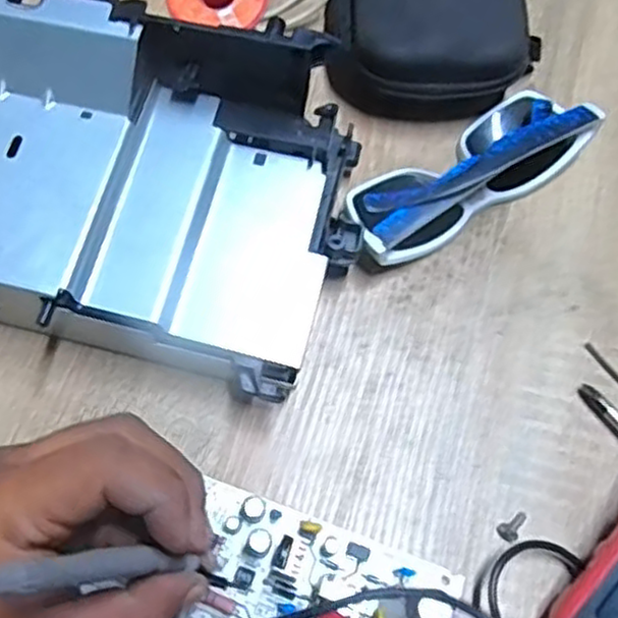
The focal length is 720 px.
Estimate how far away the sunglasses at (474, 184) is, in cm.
36.8
